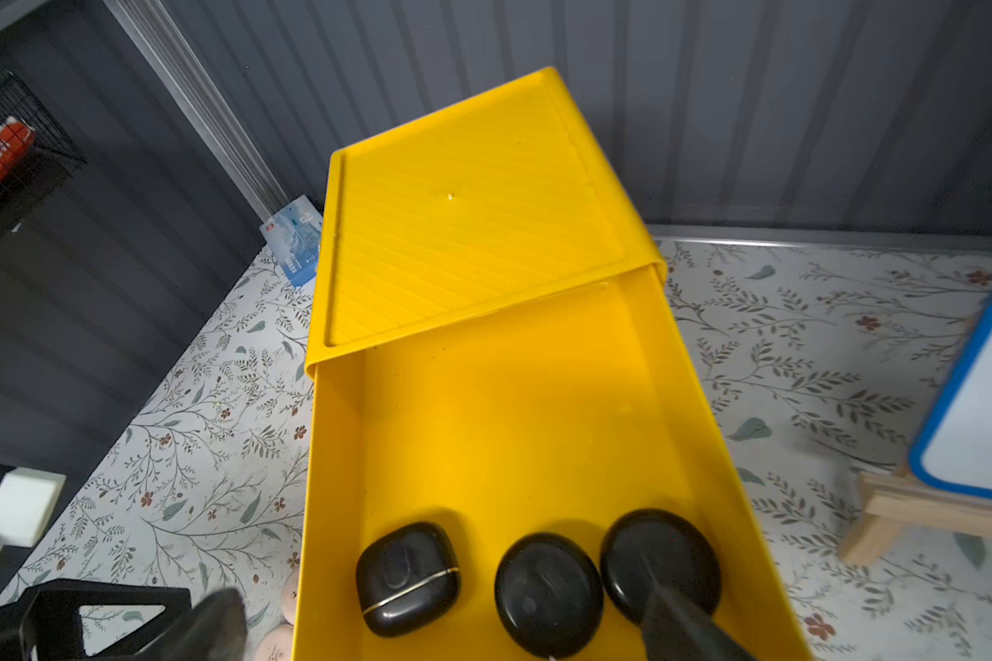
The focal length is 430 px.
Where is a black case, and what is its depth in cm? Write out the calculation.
Pixel: (410, 580)
Edge pixels: (359, 600), (455, 558)
Apparent size = sqrt((455 - 359)**2 + (600 - 558)**2) = 105 px
Real size ~ 5.1 cm
Distance = focal length * real size / apparent size = 430 * 5.1 / 105 = 20.9 cm
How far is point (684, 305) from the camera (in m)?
0.440
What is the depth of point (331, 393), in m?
0.247
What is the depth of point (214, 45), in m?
0.579
